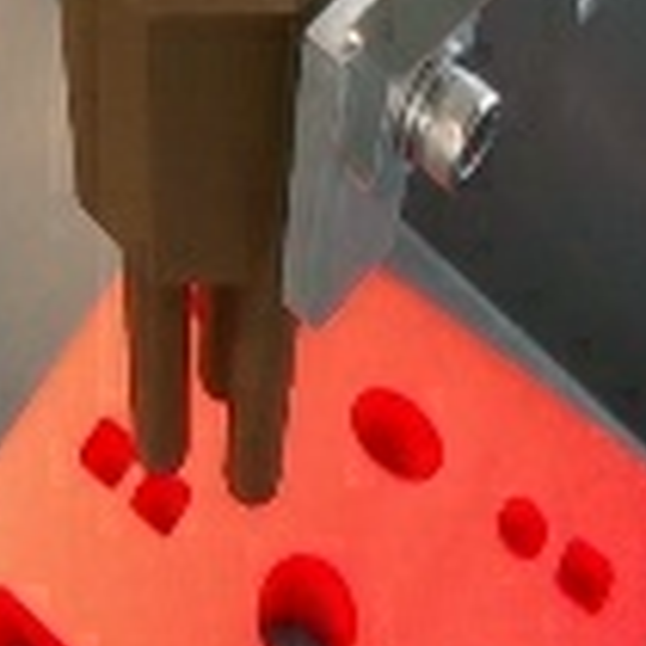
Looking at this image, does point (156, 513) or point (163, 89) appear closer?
point (163, 89)

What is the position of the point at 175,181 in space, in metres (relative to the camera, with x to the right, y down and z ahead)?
(-0.021, -0.015, 0.133)

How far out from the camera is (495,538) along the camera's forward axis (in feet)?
1.217

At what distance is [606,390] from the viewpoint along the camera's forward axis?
45.5cm

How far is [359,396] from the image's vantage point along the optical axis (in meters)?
0.389

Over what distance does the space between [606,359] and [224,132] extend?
0.348 metres

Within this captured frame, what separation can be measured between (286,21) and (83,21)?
0.029 m

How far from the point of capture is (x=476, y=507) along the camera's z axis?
375 mm

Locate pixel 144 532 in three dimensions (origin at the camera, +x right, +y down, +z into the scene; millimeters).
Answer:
(-66, 58, 348)

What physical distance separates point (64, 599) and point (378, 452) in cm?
14.0

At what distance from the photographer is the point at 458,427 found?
15.30 inches

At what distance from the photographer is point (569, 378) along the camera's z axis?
46.5 centimetres

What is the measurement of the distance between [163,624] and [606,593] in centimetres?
16.4

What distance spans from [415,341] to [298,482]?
0.232ft

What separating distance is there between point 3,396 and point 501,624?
0.223m

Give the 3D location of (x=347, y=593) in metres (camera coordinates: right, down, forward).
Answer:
(0.008, 0.074, 0.354)

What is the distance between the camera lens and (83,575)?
1.107 feet

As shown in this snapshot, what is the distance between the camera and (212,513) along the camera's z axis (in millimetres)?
356

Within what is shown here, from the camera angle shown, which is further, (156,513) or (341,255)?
(156,513)

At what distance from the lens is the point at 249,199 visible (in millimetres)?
137

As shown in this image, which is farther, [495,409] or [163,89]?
[495,409]
